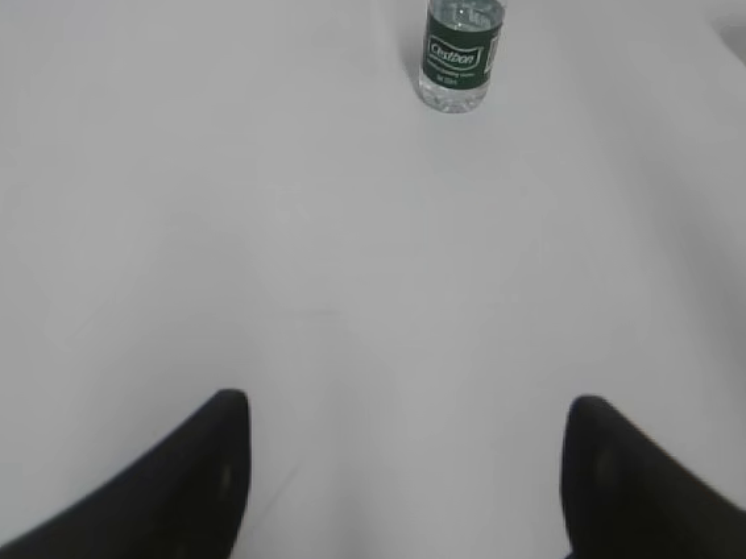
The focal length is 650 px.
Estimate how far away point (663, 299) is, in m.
0.420
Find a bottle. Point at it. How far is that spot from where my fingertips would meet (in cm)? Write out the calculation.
Where the fingertips would meet: at (414, 421), depth ≈ 12.0 cm
Bottle: at (463, 33), depth ≈ 47.0 cm
Ahead = object depth - fingertip depth = 47.0 - 12.0 = 35.0 cm
Right of the fingertips ≈ 4.2 cm
Down from the fingertips ≈ -18.9 cm
Straight-line distance = sqrt(ahead^2 + right^2 + down^2) = sqrt(35.0^2 + 4.2^2 + (-18.9)^2) = 40.0 cm
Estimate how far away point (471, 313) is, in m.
0.404
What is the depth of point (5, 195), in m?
0.438
